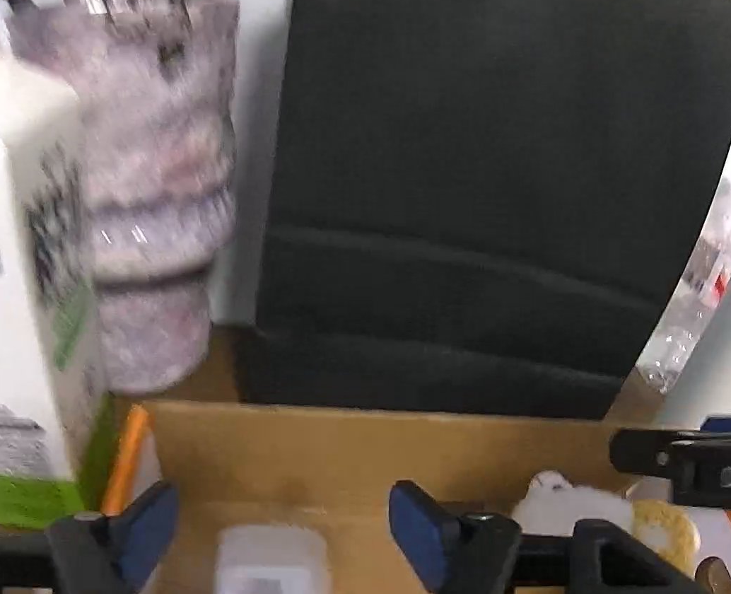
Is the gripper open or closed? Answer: It's open
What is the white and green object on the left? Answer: a carton
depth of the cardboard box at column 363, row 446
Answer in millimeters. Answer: Approximately 248mm
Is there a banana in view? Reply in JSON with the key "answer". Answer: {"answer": "no"}
